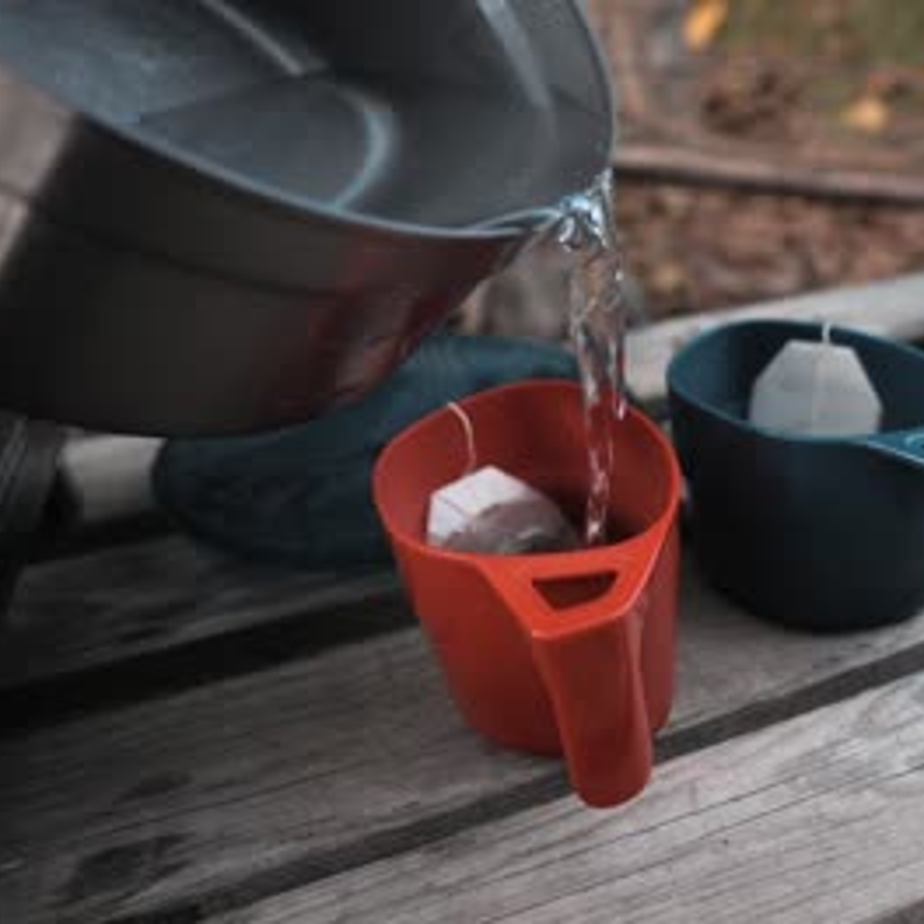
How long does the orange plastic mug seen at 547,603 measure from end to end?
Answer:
Approximately 12.8 centimeters
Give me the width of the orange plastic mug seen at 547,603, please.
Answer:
Approximately 7.9 centimeters
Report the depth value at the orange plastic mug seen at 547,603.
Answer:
Approximately 52.2 centimeters
